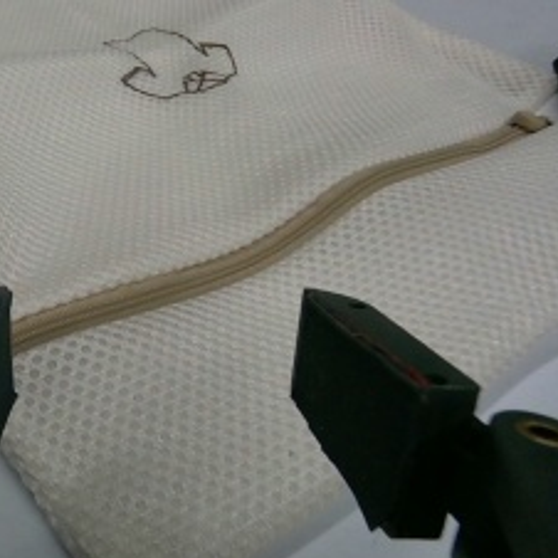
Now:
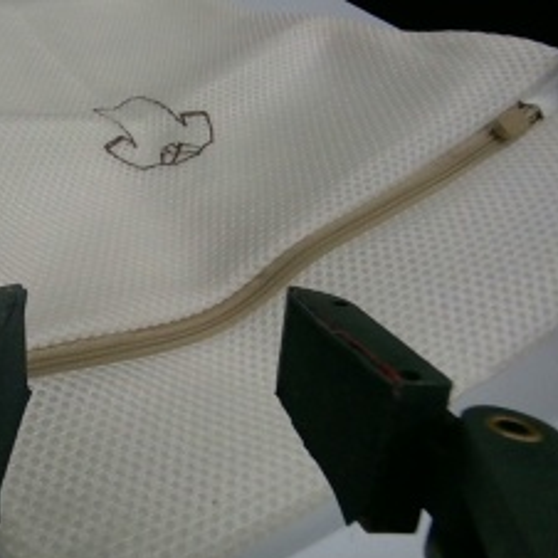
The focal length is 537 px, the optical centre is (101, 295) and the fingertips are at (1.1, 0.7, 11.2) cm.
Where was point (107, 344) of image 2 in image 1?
[151, 287]
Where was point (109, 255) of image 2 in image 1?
[139, 193]
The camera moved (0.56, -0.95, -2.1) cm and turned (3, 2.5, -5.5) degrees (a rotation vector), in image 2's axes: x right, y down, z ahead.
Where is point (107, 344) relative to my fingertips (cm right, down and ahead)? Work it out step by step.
Same point in image 1: (151, 287)
Lens distortion: small
With the camera's turn undone = (151, 287) rotated by (-3, -2.5, 5.5) degrees = (127, 319)
Disparity in y = 319 - 344 = -25 px
Pixels from centre = 319 - 295 = 24 px
Depth = (focal length * move down - pixels from centre * move ahead) / disparity = (537 * (-0.95) - 24 * (-2.1)) / (-25) = (-510.15 - (-50.4)) / (-25) = -459.75 / (-25) = 18.4 cm
Right of the camera = (x - centre x) * depth / focal length = (107 - 101) * 18.4 / 537 = 0.2 cm
Down from the camera = (y - centre y) * depth / focal length = (344 - 295) * 18.4 / 537 = 1.7 cm
Offset = (right, down, depth) - fingertips = (0.2, 1.7, 18.4) - (1.1, 0.7, 11.2) = (-0.9, 1.0, 7.2) cm
Is that point where the fingertips would close? no
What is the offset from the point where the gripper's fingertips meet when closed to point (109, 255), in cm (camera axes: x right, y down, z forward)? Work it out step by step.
Same point in image 1: (139, 193)
Lens distortion: small
With the camera's turn undone = (139, 193) rotated by (-3, -2.5, 5.5) degrees = (123, 225)
Disparity in y = 225 - 255 = -30 px
Pixels from centre = 225 - 295 = -70 px
Depth = (focal length * move down - pixels from centre * move ahead) / disparity = (537 * (-0.95) - (-70) * (-2.1)) / (-30) = (-510.15 - 147) / (-30) = -657.15 / (-30) = 21.9 cm
Right of the camera = (x - centre x) * depth / focal length = (109 - 101) * 21.9 / 537 = 0.3 cm
Down from the camera = (y - centre y) * depth / focal length = (255 - 295) * 21.9 / 537 = -1.6 cm
Offset = (right, down, depth) - fingertips = (0.3, -1.6, 21.9) - (1.1, 0.7, 11.2) = (-0.8, -2.3, 10.7) cm
Is that point where the fingertips would close? no
